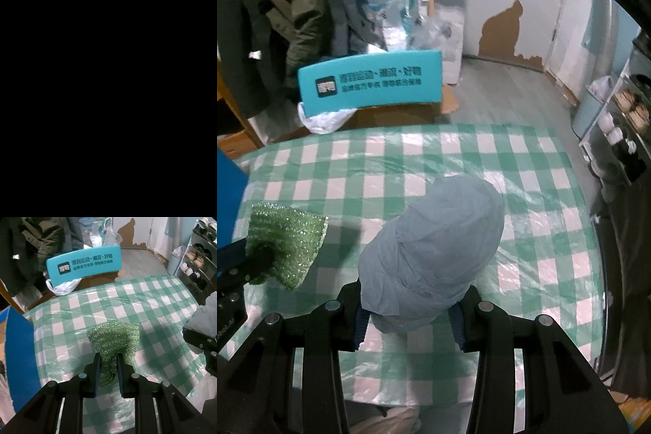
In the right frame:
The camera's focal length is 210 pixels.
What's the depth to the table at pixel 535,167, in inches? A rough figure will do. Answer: 12 in.
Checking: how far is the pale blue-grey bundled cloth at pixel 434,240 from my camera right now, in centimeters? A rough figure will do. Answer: 7 cm.
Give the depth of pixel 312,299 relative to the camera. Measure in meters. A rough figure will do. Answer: 0.22 m.
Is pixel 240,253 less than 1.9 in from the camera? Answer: No.
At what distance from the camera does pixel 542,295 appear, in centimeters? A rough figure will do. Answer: 23 cm.
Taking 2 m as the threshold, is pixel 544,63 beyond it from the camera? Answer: No.
